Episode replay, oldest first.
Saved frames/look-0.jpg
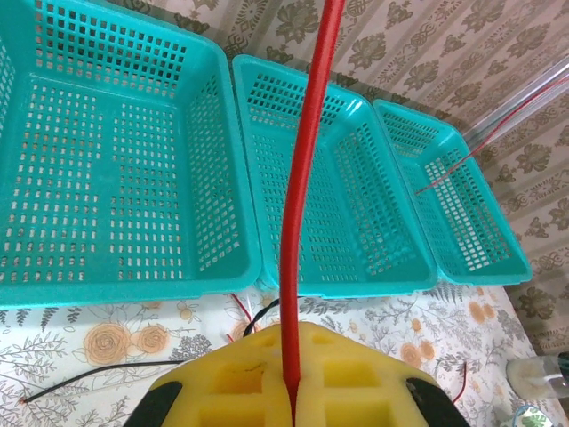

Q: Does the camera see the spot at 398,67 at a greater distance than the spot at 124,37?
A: yes
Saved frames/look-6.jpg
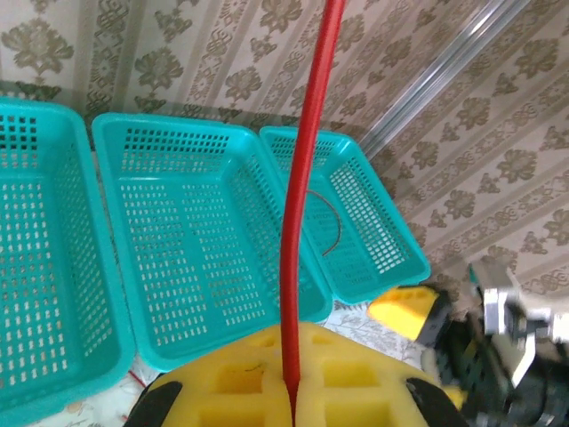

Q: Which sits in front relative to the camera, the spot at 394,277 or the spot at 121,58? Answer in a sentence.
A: Between the spot at 121,58 and the spot at 394,277, the nearer to the camera turns out to be the spot at 121,58.
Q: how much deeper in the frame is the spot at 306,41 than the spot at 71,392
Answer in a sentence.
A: How much farther the spot at 306,41 is than the spot at 71,392 from the camera: 27.2 cm.
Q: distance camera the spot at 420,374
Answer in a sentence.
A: The spot at 420,374 is at a depth of 6.6 cm.
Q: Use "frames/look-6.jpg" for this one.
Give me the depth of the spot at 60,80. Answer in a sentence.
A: The distance from the camera to the spot at 60,80 comes out to 44.9 cm.
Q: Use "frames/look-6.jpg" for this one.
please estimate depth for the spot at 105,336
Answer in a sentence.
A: The spot at 105,336 has a depth from the camera of 35.1 cm.
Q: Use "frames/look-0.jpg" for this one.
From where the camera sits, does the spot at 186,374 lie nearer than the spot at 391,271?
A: yes
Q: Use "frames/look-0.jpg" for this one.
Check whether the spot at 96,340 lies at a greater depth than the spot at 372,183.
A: no
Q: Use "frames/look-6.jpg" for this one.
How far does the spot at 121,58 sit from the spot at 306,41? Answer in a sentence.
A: In the real scene, the spot at 306,41 and the spot at 121,58 are separated by 28.1 cm, point to point.
